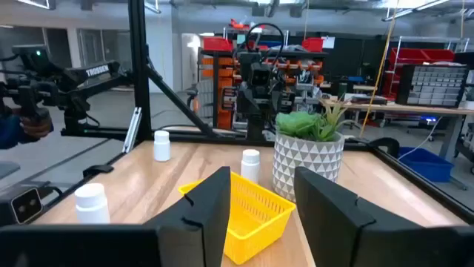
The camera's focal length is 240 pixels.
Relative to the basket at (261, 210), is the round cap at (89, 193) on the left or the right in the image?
left
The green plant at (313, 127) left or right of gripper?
right
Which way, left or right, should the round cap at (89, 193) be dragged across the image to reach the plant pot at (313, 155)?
right
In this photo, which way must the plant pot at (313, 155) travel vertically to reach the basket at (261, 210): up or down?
down
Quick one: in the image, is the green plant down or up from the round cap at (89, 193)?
up
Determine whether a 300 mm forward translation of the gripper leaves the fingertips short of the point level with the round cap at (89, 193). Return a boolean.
false
